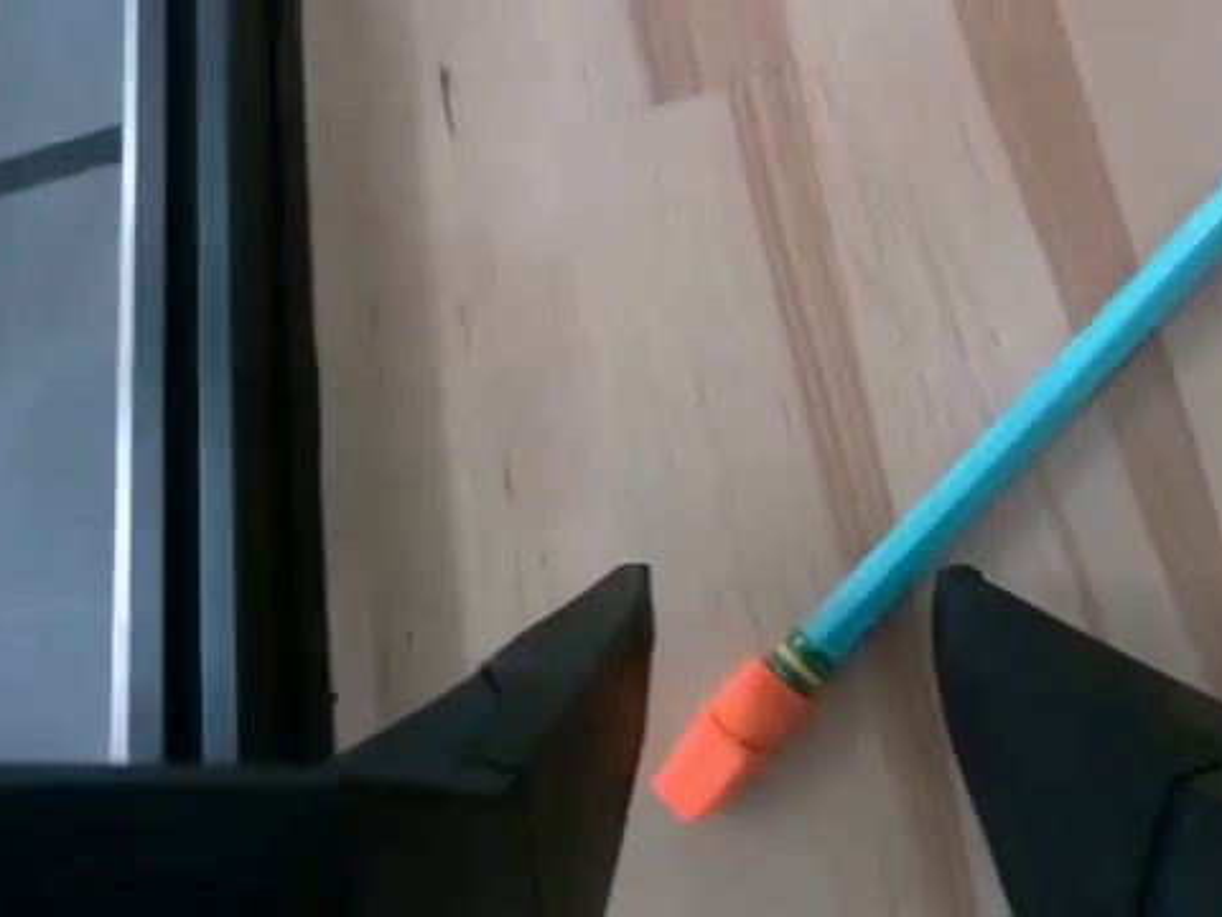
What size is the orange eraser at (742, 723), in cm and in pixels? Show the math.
Actual size ≈ 2.4 cm
Opposite edges: (668, 803), (783, 681)
Size in pixels = √((783 - 668)² + (803 - 681)²) = 168 px
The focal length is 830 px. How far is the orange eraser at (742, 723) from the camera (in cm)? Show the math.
Distance = focal length × actual size / size in pixels = 830 × 2.4 / 168 = 11.9 cm
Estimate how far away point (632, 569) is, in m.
0.105
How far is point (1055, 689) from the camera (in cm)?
7.5
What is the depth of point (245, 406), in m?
0.135
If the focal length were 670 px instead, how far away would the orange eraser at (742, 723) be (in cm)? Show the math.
Distance = focal length × actual size / size in pixels = 670 × 2.4 / 168 = 9.6 cm
